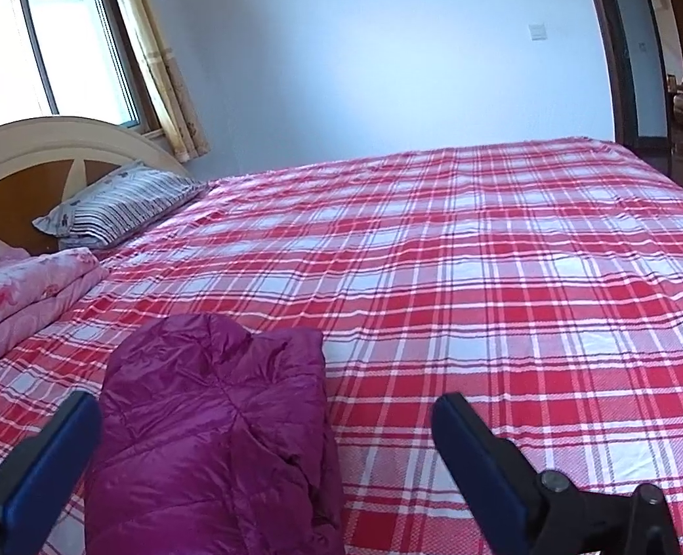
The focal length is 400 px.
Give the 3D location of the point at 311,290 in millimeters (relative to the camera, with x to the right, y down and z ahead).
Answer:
(-47, 21, 640)

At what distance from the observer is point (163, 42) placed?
1633 mm

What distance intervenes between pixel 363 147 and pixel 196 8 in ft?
4.693

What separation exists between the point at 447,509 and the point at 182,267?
0.736m

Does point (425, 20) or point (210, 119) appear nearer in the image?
point (425, 20)

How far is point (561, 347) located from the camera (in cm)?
40.1

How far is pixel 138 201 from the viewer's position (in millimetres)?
1238

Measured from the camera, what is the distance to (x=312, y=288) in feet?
2.128

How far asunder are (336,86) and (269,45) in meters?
0.490

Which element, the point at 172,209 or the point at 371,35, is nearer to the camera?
the point at 172,209

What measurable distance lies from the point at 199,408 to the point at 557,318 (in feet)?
1.378

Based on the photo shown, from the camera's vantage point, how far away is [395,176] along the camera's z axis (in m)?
1.143

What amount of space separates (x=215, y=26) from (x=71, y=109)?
3.869 feet

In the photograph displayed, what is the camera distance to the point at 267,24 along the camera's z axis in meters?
2.063

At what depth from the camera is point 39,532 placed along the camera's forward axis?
0.057 metres

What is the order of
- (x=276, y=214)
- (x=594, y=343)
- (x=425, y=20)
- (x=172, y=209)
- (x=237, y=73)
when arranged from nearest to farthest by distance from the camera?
(x=594, y=343) → (x=276, y=214) → (x=172, y=209) → (x=425, y=20) → (x=237, y=73)

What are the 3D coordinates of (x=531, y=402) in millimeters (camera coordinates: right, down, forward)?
(187, 116, 343)

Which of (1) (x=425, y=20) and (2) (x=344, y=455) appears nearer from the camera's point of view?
(2) (x=344, y=455)

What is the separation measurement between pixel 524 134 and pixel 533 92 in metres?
0.261

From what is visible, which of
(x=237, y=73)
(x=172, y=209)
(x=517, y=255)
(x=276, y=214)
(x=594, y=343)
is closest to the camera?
(x=594, y=343)

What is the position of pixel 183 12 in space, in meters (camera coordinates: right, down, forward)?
(-0.950, -1.769, 2.077)

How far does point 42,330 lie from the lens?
67.5 cm

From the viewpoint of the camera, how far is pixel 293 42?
210.2cm
